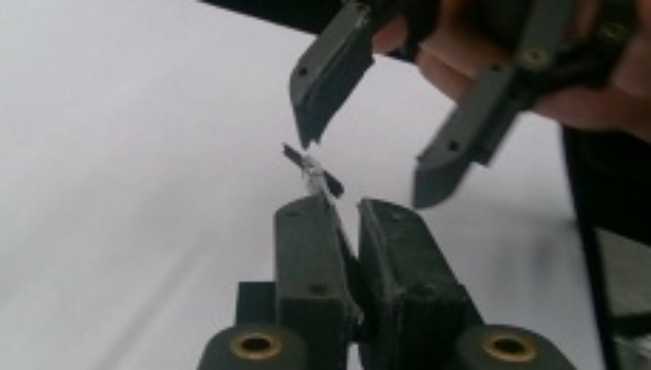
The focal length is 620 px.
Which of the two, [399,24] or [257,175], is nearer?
[399,24]

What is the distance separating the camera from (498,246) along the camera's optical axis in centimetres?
34.3

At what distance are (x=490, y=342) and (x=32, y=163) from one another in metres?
0.29

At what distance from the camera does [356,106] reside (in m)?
0.45

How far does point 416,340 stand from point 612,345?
0.26 m

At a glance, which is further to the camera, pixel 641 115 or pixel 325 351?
pixel 641 115

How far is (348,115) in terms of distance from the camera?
1.425ft

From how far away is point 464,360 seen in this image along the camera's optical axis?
73 mm

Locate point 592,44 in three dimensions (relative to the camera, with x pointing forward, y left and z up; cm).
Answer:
(18.5, -7.5, 3.9)

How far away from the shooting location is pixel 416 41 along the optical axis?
0.23 m

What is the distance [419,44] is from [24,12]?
0.33 m

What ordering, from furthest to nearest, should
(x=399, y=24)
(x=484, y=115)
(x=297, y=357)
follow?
(x=399, y=24) → (x=484, y=115) → (x=297, y=357)

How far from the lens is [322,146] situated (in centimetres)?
39.3

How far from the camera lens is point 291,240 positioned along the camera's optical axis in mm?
98

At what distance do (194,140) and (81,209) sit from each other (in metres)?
0.09

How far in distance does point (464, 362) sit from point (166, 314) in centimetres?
19.3

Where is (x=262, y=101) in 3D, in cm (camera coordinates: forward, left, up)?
(42.4, 4.3, 5.6)

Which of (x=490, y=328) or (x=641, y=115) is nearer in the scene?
(x=490, y=328)

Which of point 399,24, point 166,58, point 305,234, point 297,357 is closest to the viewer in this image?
point 297,357

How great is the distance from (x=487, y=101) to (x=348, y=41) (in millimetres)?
43

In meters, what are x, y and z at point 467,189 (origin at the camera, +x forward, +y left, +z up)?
(0.384, -0.086, -0.003)

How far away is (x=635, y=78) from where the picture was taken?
0.24 meters

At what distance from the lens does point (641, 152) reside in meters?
0.29
